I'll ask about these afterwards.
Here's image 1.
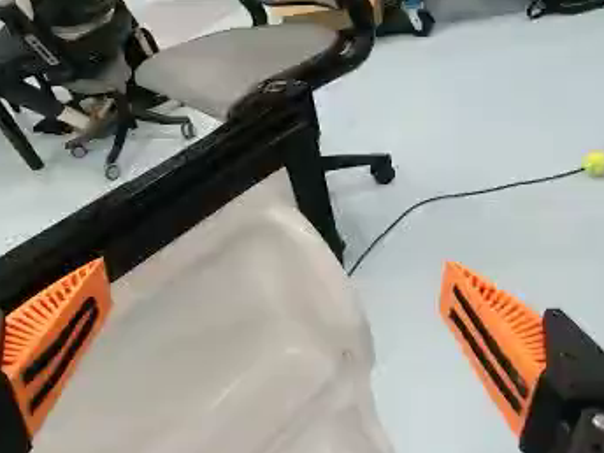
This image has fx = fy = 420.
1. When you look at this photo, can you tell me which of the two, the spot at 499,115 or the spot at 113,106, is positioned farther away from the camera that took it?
the spot at 113,106
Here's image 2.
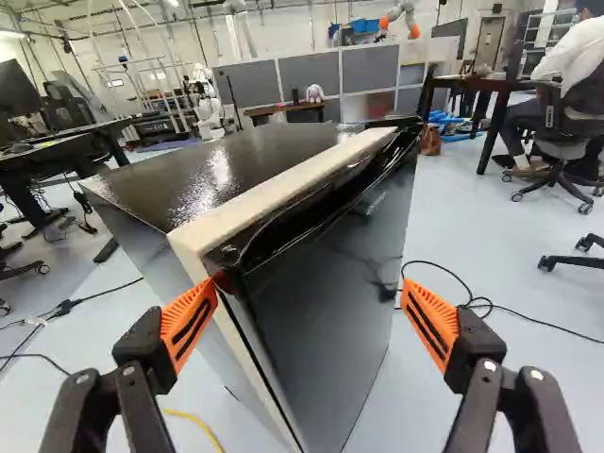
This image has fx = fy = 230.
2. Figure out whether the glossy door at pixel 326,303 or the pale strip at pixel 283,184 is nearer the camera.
the pale strip
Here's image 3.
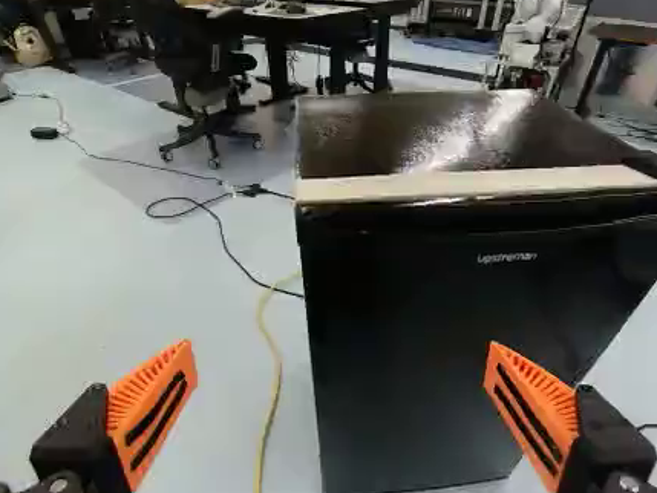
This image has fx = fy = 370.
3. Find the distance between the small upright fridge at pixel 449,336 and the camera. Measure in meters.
~0.48m
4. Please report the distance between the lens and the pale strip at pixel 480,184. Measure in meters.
~0.41m
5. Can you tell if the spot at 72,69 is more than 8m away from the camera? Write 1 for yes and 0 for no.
0
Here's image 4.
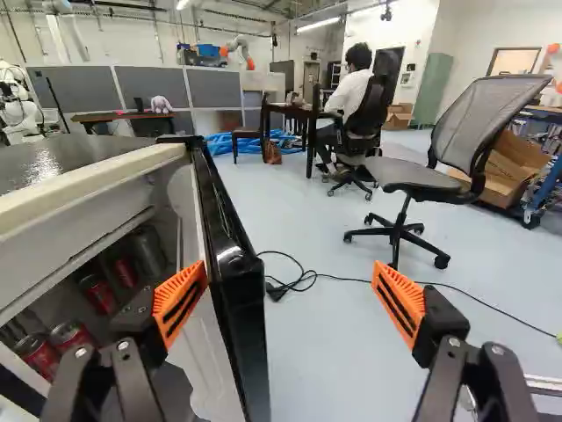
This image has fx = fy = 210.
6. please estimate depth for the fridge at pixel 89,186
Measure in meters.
~0.29m
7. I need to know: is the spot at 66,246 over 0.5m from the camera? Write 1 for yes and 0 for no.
0
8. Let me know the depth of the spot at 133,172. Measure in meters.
~0.36m
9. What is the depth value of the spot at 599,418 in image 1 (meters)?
~0.12m
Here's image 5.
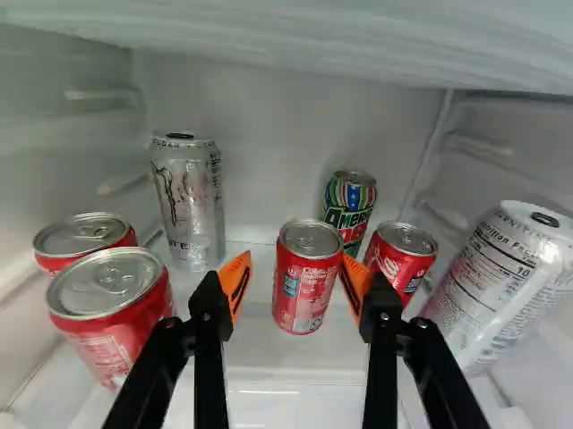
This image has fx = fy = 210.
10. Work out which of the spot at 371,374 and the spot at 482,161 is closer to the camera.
the spot at 371,374
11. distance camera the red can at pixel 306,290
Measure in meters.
~0.17m
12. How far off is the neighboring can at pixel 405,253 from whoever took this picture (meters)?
~0.18m
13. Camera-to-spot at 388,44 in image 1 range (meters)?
~2.16m
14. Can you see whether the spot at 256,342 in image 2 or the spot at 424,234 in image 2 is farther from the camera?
the spot at 424,234 in image 2
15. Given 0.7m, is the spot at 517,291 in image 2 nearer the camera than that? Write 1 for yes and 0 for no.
0
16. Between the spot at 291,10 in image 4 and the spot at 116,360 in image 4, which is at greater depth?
the spot at 291,10 in image 4
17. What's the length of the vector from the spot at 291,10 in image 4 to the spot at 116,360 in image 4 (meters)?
~9.50m
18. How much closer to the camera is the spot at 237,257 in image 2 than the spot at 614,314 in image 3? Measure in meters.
0.33m
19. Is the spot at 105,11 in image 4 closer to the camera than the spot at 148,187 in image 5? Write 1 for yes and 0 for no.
0
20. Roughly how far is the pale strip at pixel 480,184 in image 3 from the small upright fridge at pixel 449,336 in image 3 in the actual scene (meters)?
~0.20m
